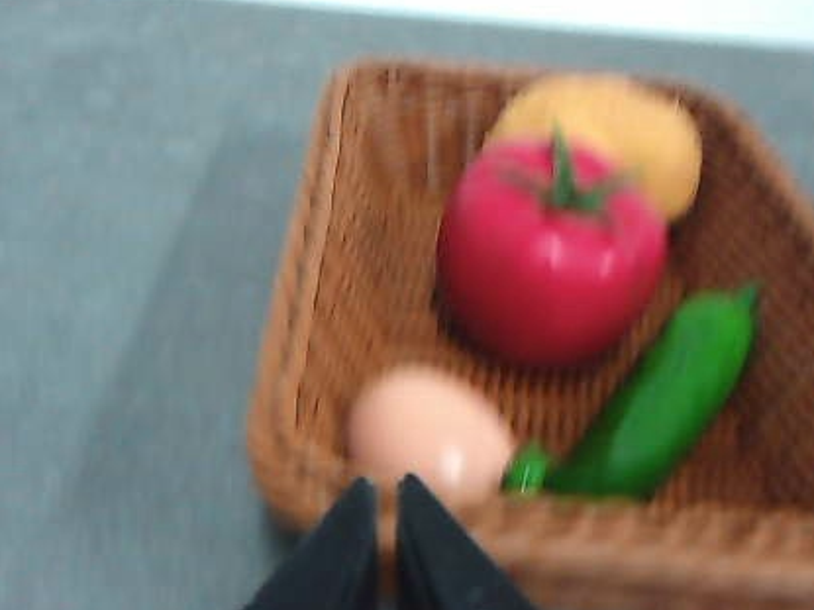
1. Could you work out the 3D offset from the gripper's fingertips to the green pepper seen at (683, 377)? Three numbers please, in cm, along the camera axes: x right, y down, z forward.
(9.4, -0.1, 16.5)
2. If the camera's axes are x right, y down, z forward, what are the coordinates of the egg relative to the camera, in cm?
(1.0, 3.8, 24.8)
